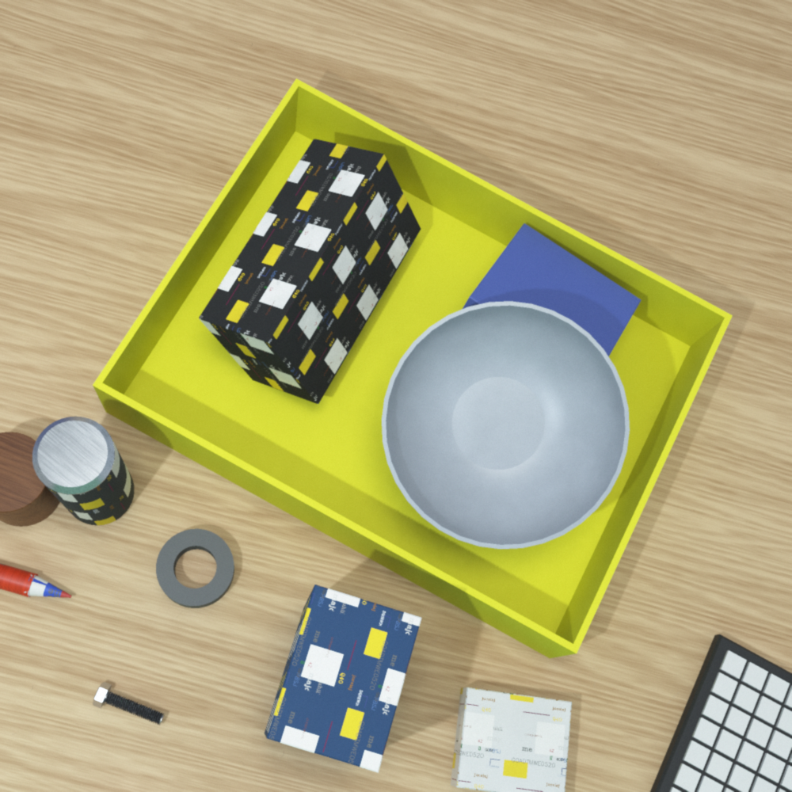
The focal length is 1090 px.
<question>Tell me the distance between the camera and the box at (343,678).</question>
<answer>672 mm.</answer>
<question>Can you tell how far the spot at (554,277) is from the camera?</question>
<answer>860 mm.</answer>
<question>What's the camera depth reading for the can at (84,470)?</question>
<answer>715 mm.</answer>
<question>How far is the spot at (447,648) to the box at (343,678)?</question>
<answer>189 mm.</answer>
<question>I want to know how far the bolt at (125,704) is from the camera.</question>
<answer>794 mm.</answer>
